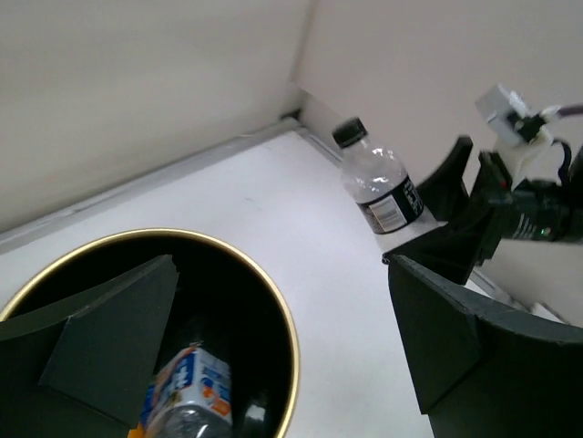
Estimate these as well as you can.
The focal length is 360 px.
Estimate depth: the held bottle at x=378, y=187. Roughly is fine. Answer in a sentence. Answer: From the look of it, the held bottle at x=378, y=187 is 33 centimetres from the camera.
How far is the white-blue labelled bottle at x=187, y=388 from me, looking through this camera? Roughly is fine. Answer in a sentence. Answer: From the viewpoint of this photo, the white-blue labelled bottle at x=187, y=388 is 31 centimetres away.
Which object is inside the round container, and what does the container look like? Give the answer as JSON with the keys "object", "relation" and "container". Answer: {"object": "bottle with a white, blue and orange label", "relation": "in", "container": "dark round bin with a gold-coloured rim"}
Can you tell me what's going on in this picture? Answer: A black robotic gripper holds a clear bottle with a black cap above a white surface, while another bottle lies inside a dark round bin with a gold-coloured rim.
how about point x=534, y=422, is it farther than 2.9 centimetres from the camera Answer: Yes.
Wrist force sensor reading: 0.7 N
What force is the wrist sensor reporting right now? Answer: The wrist force sensor reads 0.7 N.
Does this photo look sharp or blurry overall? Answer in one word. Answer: Blurry
